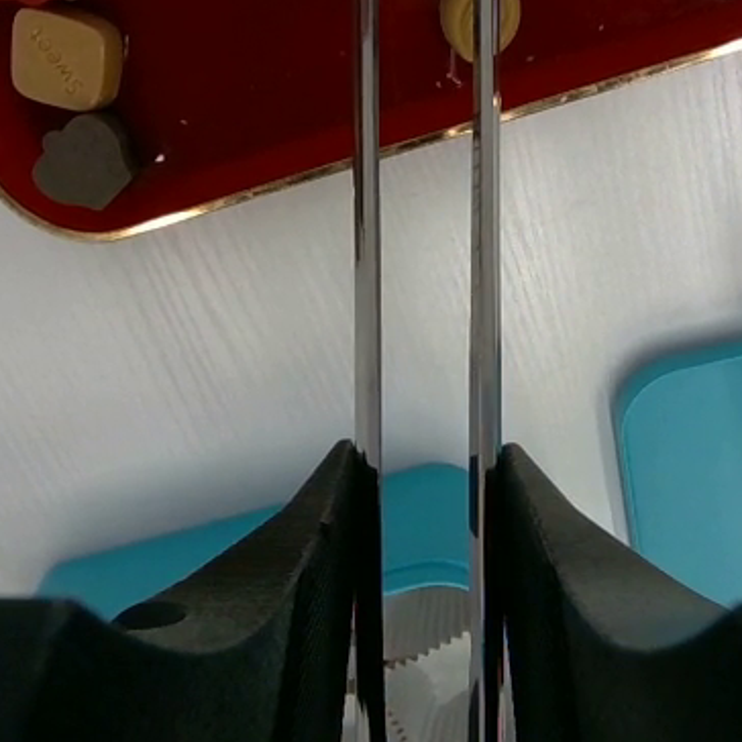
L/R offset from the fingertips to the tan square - Left 96 millimetres
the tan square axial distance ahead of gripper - 117 millimetres
